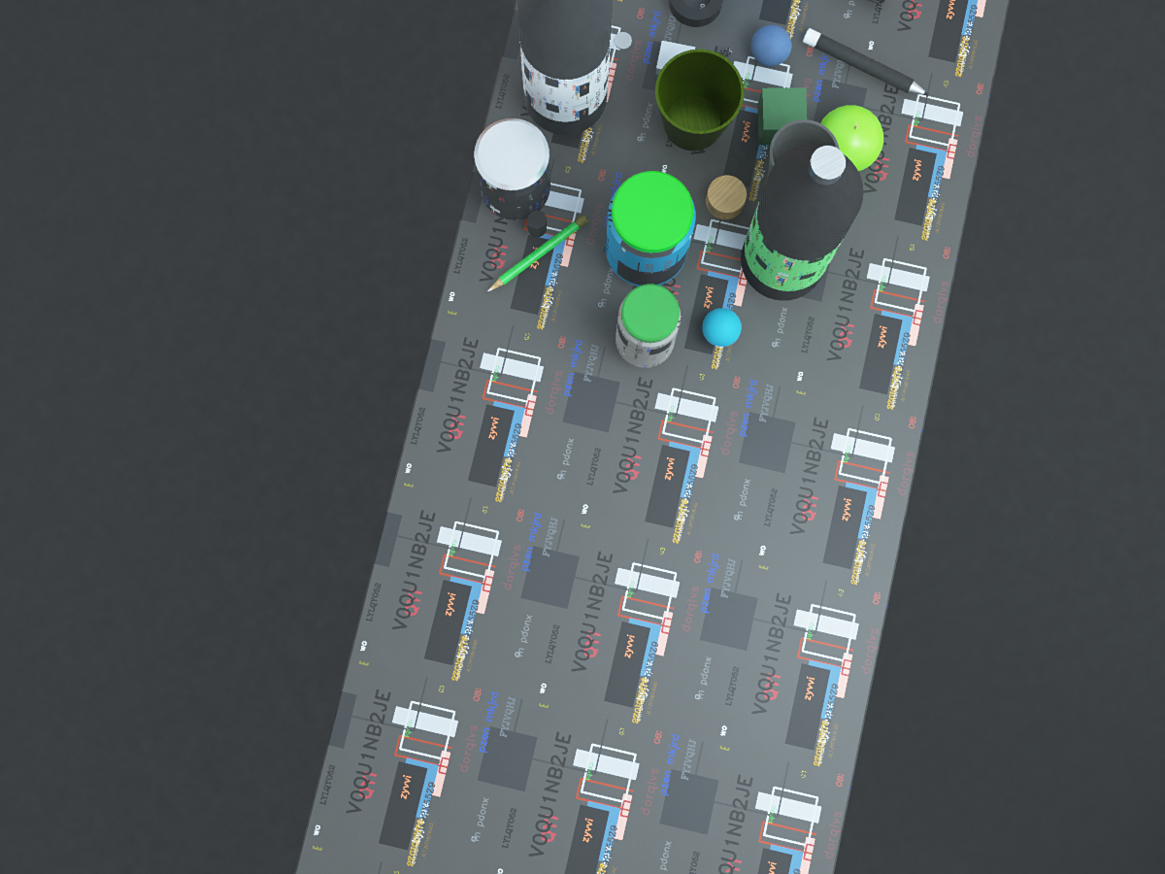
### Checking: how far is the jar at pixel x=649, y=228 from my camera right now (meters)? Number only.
1.61

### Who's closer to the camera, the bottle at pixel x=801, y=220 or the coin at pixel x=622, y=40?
bottle

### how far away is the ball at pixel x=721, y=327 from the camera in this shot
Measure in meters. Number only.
1.70

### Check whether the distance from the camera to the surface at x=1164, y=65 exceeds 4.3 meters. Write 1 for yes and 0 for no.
0

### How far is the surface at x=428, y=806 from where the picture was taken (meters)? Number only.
1.66

